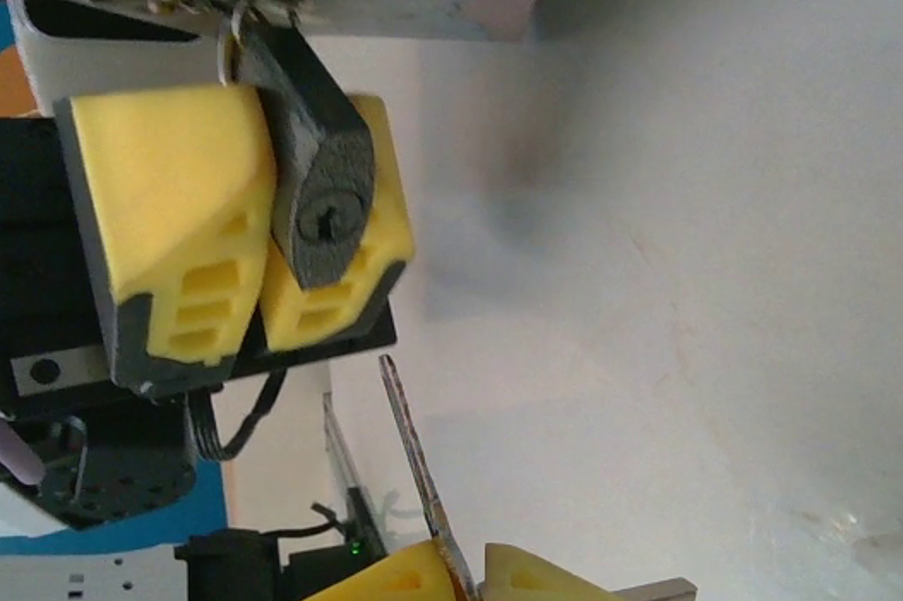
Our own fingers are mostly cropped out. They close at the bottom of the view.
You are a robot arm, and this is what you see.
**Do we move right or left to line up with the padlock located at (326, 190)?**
The padlock located at (326, 190)? left.

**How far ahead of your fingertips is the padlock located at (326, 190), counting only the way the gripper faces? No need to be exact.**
The padlock located at (326, 190) is 0.03 m ahead.

